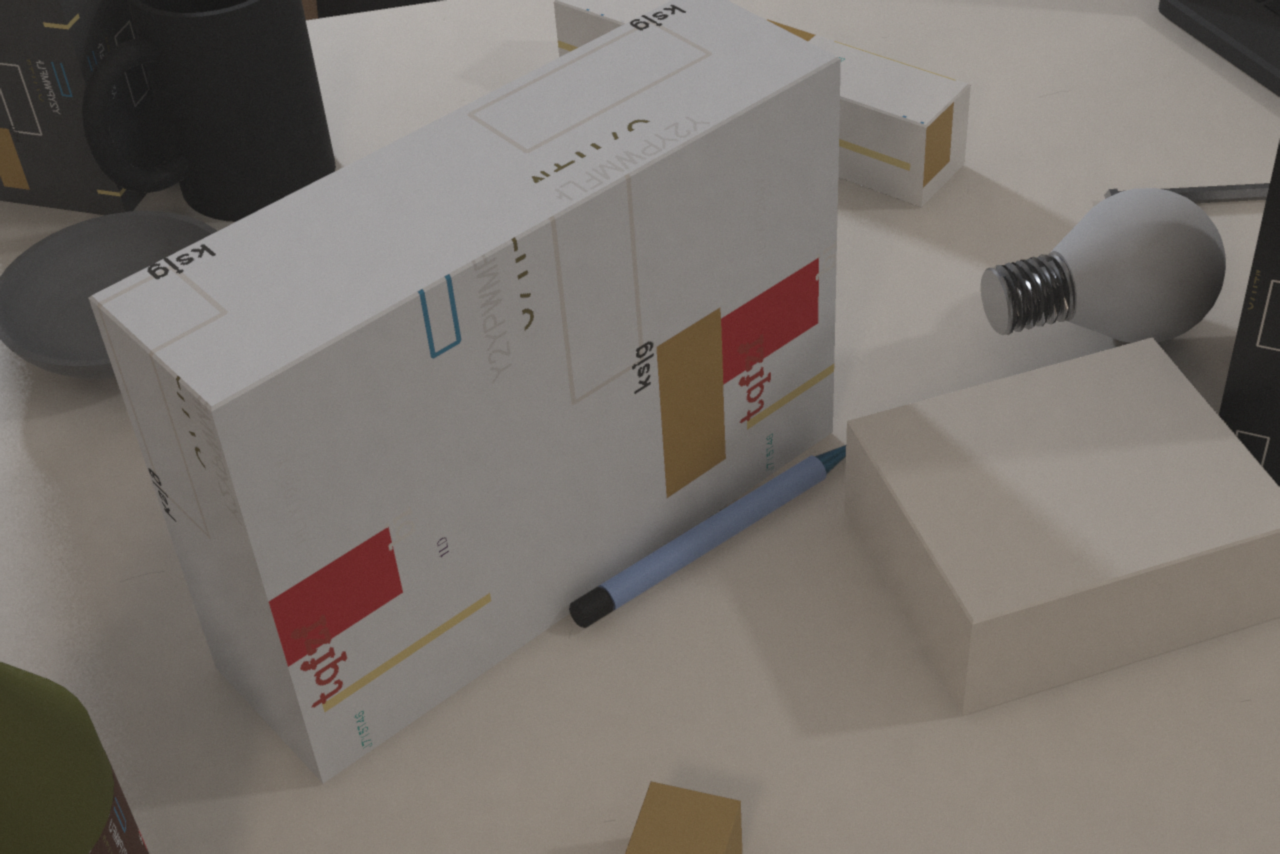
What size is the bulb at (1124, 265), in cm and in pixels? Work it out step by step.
Actual span ≈ 8.0 cm
Opposite edges: (996, 265), (1225, 265)
Apparent span = 1225 - 996 = 229 px
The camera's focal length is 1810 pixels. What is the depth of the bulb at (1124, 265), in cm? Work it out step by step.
Depth = focal length * actual span / apparent span = 1810 * 8.0 / 229 = 63.2 cm
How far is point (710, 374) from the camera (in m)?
0.580
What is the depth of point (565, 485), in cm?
55.7
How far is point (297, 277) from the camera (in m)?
0.480
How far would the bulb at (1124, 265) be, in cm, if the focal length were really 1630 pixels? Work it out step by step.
Depth = focal length * actual span / apparent span = 1630 * 8.0 / 229 = 56.9 cm
